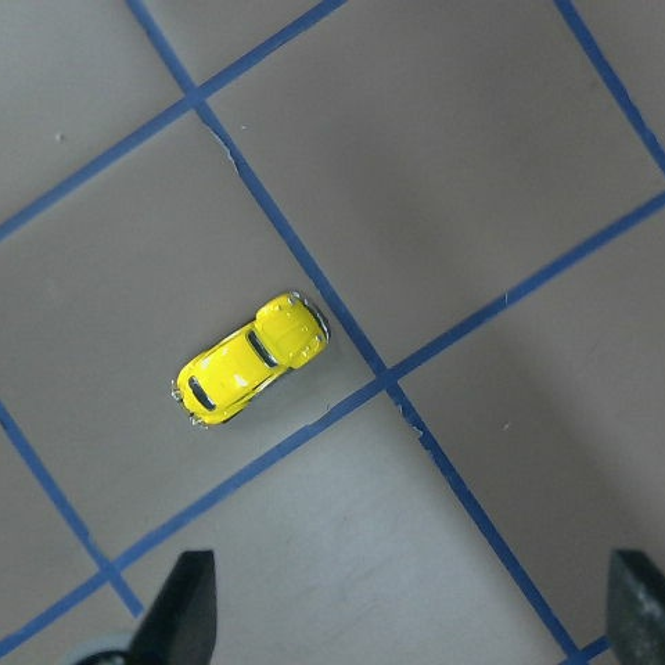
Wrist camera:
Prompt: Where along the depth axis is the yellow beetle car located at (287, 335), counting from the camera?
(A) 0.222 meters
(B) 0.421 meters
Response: B

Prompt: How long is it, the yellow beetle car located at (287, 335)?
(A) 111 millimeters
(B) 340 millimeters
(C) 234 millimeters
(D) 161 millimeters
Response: A

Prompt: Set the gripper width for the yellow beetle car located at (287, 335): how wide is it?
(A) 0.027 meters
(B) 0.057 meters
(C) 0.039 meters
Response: C

